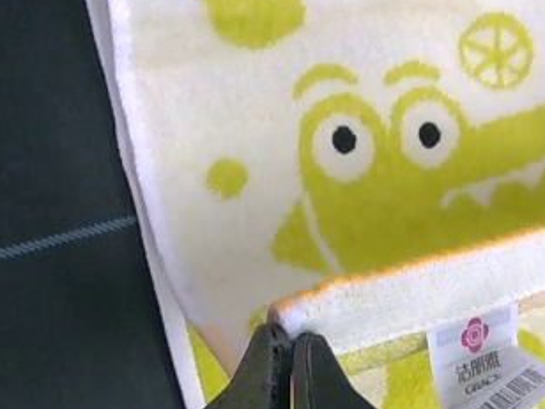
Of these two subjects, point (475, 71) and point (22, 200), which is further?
point (475, 71)

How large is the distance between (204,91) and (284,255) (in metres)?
0.059

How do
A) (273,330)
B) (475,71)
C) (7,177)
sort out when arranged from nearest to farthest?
(273,330) → (7,177) → (475,71)

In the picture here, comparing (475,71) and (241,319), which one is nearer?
(241,319)

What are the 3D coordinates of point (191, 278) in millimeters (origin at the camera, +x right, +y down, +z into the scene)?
(-26, 24, 223)

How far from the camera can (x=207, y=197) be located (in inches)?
8.92

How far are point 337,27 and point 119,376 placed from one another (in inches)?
5.43

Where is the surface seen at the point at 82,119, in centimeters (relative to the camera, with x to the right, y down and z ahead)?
(-5.9, -2.6, 22.2)

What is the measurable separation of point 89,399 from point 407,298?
113 mm

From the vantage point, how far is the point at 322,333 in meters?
0.148

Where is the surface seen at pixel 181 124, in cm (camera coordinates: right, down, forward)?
(-2.8, -2.5, 22.4)

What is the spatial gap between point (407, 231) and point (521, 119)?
0.226 ft

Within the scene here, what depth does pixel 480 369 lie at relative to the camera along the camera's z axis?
0.168m

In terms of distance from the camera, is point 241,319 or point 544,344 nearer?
point 241,319

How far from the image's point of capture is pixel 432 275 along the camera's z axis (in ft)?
0.526

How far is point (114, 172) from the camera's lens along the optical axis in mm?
224

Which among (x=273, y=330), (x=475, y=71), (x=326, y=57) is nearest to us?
(x=273, y=330)

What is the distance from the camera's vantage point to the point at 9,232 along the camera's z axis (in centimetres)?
21.2

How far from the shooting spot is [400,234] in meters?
0.250

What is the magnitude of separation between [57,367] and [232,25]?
0.121 meters

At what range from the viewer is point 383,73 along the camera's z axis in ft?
0.826

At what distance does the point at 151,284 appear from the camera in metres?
0.225

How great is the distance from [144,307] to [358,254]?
7.6cm
